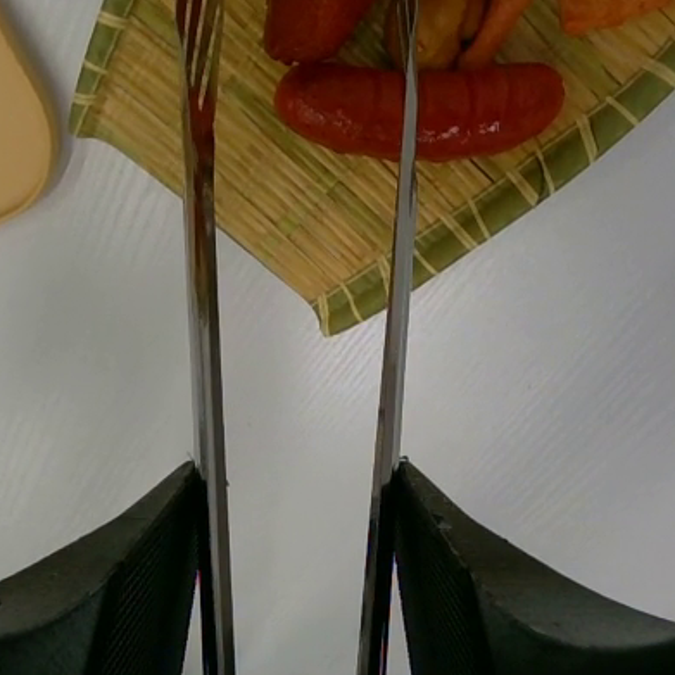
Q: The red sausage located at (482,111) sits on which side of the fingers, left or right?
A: Right.
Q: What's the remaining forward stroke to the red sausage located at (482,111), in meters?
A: 0.127 m.
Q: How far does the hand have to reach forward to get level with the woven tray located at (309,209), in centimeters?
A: 13.1 cm.
